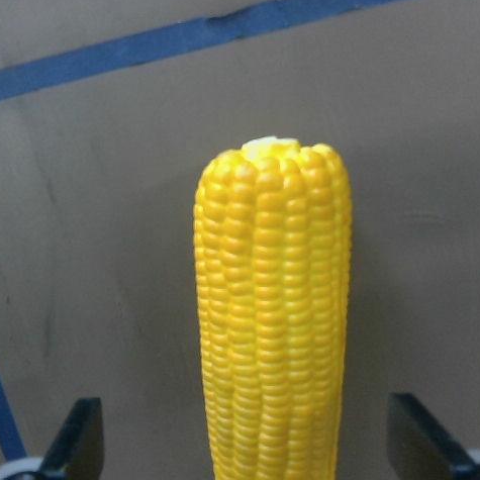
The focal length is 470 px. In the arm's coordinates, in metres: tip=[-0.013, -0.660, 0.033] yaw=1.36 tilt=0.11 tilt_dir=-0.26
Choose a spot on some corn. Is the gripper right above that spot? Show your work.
Corn: at (273, 318)
Going straight down, the gripper lands at: (240, 406)
Offset right in the image: about 0.008 m
Offset up in the image: about 0.040 m
Image right, in the arm's axes = (cos(yaw), sin(yaw)) = (cos(1.36), sin(1.36)) = (0.209, 0.978)
Image up, in the arm's axes = (-sin(yaw), cos(yaw)) = (-0.978, 0.209)
Move = offset right * image right + offset up * image up = 0.008 * (0.209, 0.978) + 0.040 * (-0.978, 0.209) = (-0.037, 0.016) m
New position = tip + move = (-0.013, -0.660) + (-0.037, 0.016) = (-0.050, -0.644) m
Length of the move = sqrt((-0.037)^2 + 0.016^2) = 0.040 m
Lined up (within 0.02 m)? 0.040 >= 0.02, so no
